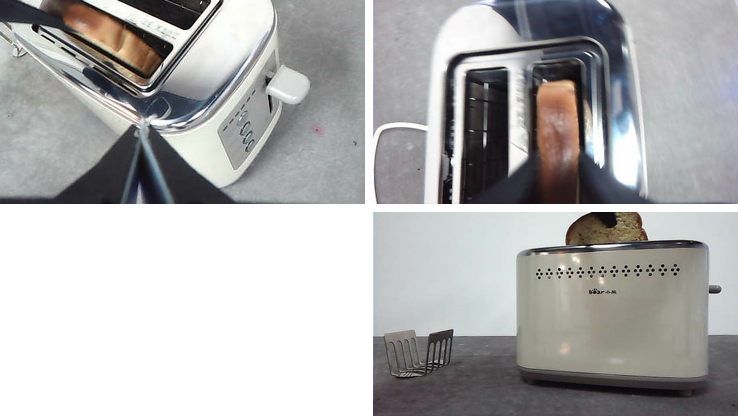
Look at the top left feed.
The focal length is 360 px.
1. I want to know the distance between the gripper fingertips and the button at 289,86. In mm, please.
Approx. 190 millimetres.
